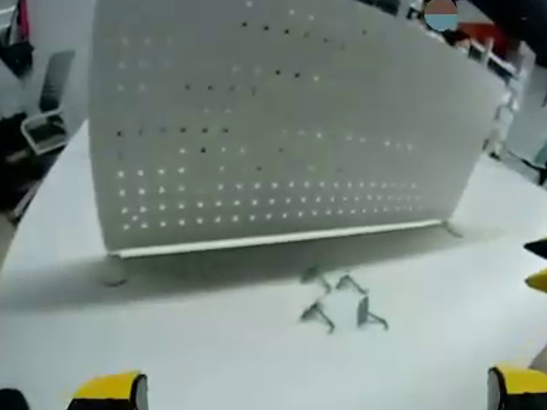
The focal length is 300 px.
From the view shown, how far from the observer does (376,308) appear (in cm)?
38.1

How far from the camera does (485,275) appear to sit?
48.0 cm

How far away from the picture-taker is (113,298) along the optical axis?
329mm

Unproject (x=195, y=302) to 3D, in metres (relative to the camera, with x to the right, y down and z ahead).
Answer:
(-0.098, 0.117, 0.350)

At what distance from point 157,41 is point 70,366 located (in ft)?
1.151

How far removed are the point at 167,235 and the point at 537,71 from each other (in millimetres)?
5828

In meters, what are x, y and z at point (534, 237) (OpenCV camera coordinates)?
(0.819, 0.082, 0.690)

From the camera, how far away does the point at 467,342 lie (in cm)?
33.2

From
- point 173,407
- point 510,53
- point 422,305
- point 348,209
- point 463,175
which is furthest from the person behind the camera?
point 510,53

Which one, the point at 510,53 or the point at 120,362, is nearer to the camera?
the point at 120,362

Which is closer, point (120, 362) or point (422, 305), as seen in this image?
point (120, 362)

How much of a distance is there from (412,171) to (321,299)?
0.297m

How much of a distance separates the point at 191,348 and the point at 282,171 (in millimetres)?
256

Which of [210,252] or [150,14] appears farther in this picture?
[210,252]

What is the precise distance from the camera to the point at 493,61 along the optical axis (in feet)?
9.515

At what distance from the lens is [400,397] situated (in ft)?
0.852

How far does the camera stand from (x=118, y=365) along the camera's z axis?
0.254 meters

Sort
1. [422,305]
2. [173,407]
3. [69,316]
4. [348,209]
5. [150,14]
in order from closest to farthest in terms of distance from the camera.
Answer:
[173,407] → [150,14] → [69,316] → [422,305] → [348,209]

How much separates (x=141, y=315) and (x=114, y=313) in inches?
1.39

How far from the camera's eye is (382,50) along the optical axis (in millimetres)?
362

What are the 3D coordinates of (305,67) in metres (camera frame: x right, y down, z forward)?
(0.035, -0.170, 0.346)

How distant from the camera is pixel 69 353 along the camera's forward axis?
0.248m

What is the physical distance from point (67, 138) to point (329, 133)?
1.935m
